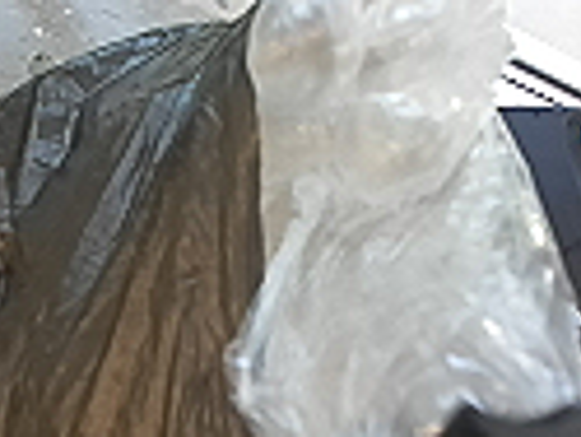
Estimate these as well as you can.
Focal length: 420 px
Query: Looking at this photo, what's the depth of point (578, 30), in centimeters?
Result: 98.9
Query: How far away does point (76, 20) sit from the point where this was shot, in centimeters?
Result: 70.7
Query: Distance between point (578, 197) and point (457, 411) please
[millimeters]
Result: 533
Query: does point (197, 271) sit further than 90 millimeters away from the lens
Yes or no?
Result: yes
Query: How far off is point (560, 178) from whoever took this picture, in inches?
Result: 19.7
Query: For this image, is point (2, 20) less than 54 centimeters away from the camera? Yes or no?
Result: no
